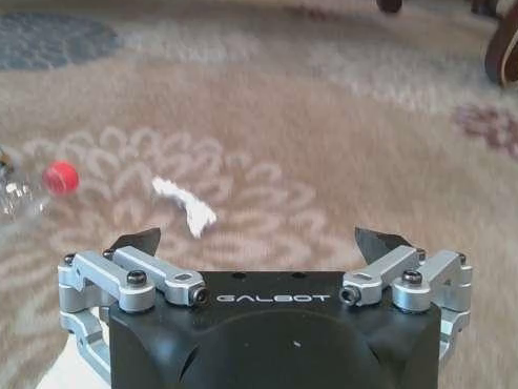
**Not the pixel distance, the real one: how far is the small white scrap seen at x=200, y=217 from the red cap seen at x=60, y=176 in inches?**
~5.5 inches

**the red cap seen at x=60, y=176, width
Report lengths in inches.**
~1.3 inches

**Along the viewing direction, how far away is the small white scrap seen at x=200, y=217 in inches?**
~16.4 inches

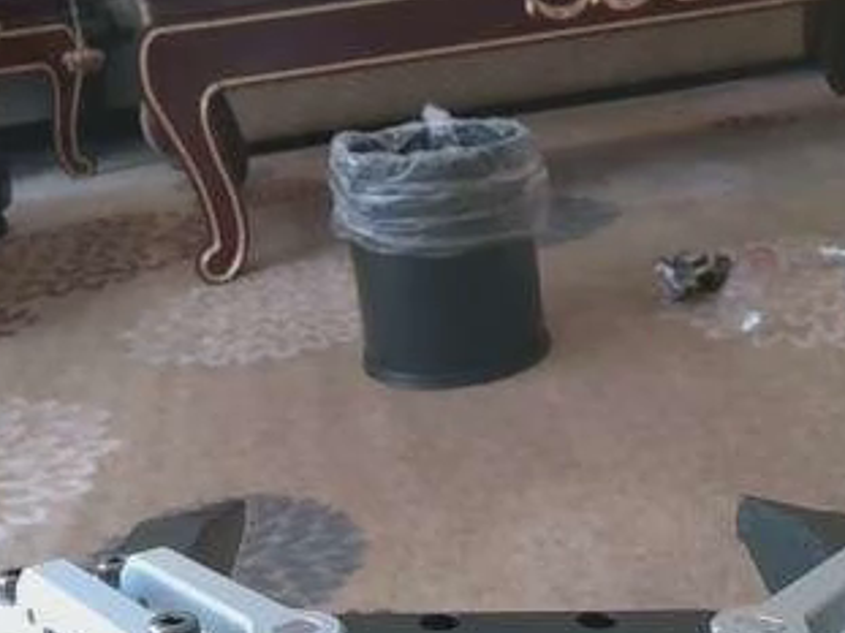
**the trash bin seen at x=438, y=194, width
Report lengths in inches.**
~7.8 inches

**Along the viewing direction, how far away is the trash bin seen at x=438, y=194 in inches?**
~44.6 inches

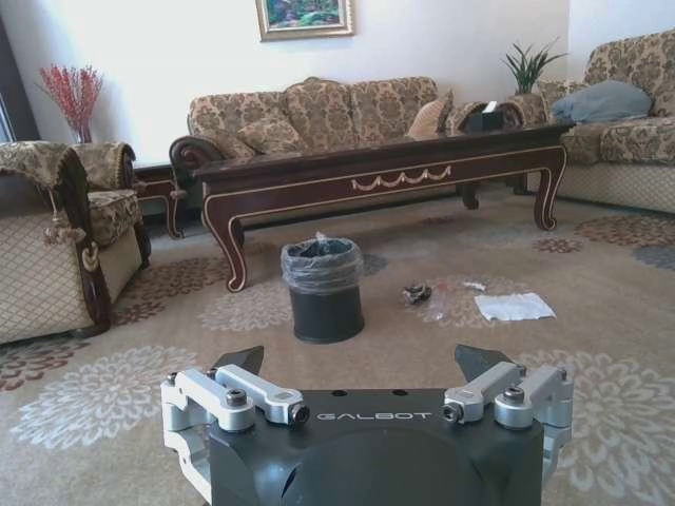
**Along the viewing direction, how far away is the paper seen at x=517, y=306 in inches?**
~51.6 inches

